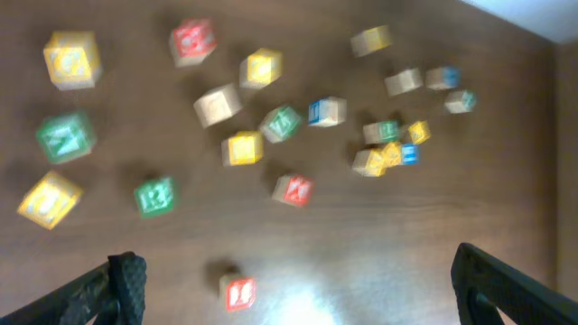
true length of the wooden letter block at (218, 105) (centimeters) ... 5.5
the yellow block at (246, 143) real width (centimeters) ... 3.9
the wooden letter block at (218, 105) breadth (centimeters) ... 3.4
